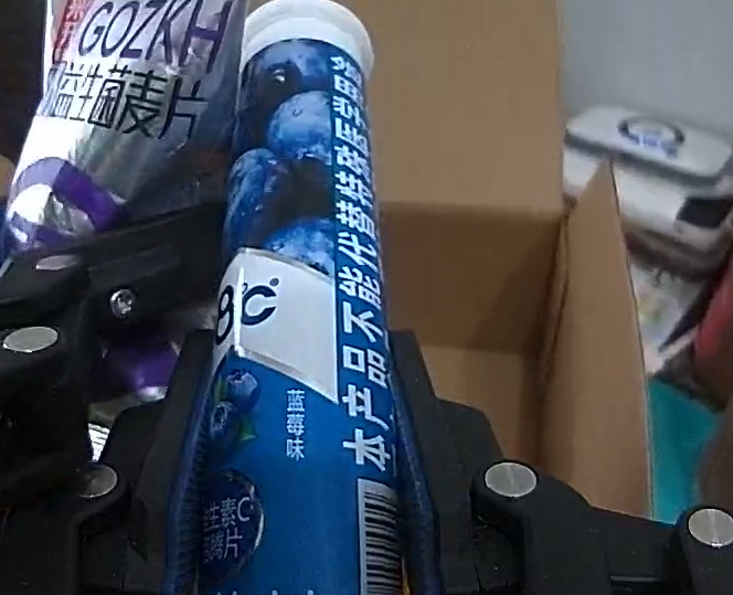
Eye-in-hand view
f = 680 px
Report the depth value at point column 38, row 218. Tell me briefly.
Looks like 4.6 inches.
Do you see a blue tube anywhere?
Yes
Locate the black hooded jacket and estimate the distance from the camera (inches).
I'd need a view that shows the black hooded jacket, and this one doesn't.
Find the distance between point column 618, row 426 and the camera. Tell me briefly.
I'd say 6.3 inches.
